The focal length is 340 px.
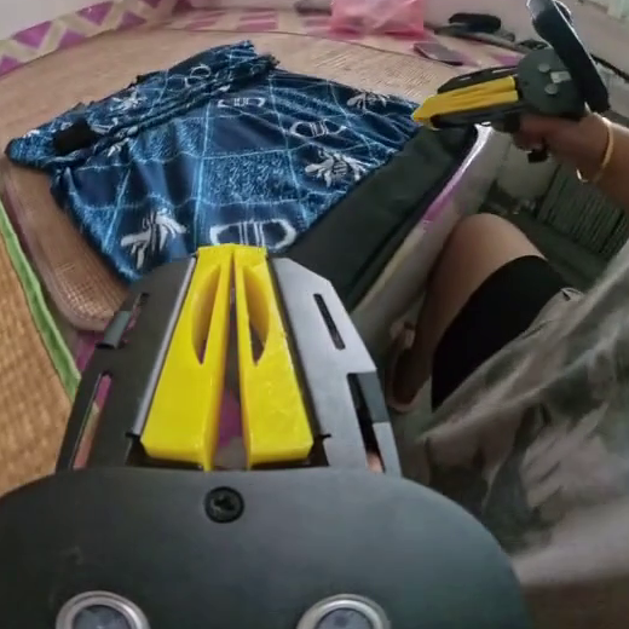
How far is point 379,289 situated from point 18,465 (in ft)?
1.224

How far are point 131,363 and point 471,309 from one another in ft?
2.093

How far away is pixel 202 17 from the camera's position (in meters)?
1.337

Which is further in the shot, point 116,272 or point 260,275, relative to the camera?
point 116,272

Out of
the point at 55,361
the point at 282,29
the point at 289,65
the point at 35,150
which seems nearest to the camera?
the point at 55,361

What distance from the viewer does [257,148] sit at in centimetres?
48.0

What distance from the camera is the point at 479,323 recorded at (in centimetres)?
58.0

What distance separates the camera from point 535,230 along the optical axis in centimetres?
142.6

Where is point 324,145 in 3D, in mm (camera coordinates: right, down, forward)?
(24, -257, 485)

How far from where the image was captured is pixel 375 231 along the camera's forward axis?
38.4 cm

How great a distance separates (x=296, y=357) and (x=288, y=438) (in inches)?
0.86

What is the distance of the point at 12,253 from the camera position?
0.323 m

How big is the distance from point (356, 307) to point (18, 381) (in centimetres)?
33.4

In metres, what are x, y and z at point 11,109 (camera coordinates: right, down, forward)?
(-0.985, -0.645, 0.670)

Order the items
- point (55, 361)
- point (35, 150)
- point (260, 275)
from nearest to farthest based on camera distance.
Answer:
point (260, 275) < point (55, 361) < point (35, 150)

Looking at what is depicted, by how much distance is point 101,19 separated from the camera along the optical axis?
4.313 ft

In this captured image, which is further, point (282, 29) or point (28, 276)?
point (282, 29)

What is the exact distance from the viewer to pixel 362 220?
389 mm

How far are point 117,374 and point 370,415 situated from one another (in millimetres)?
59

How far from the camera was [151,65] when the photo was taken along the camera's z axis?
799mm

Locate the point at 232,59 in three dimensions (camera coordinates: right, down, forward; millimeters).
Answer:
(-169, -591, 629)

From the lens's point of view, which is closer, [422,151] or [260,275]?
[260,275]

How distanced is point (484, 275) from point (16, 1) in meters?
2.634
